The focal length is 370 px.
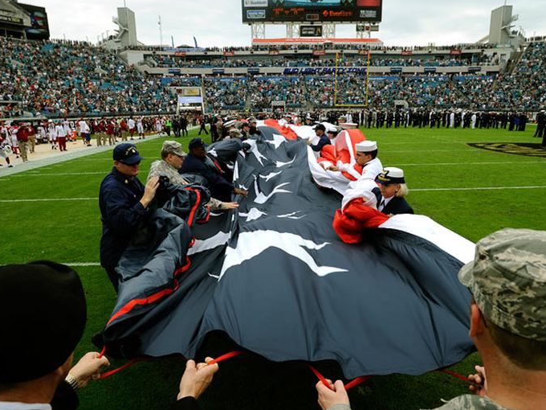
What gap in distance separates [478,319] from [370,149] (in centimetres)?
421

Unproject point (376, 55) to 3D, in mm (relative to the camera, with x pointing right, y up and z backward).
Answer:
(17525, 25164, -61360)

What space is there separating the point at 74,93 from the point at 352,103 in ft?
116

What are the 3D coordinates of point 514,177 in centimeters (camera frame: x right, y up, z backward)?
(699, 81, -1039)

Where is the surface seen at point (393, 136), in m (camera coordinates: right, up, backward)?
(8.06, 4.58, -24.26)

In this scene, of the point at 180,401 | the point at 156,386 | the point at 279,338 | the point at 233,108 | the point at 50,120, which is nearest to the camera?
the point at 180,401

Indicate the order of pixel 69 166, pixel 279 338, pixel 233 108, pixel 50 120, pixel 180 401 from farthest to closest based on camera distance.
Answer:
1. pixel 233 108
2. pixel 50 120
3. pixel 69 166
4. pixel 279 338
5. pixel 180 401

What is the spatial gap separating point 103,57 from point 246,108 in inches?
840

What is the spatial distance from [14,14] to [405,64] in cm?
5605

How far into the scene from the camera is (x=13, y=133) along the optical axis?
19.4 metres

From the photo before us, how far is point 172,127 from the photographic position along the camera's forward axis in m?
32.8

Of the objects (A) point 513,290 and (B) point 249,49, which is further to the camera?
(B) point 249,49

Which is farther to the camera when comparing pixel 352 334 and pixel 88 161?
pixel 88 161

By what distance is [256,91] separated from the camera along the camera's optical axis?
56900 millimetres

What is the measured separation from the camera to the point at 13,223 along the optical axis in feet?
25.7

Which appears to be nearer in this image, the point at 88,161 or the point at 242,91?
the point at 88,161

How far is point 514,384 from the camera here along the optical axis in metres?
0.94

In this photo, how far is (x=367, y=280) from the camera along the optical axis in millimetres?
2740

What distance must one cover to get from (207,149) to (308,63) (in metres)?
57.2

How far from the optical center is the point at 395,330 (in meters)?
2.30

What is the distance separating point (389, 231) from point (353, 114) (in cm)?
3794

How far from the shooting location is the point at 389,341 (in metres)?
2.24

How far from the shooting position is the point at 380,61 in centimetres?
6072
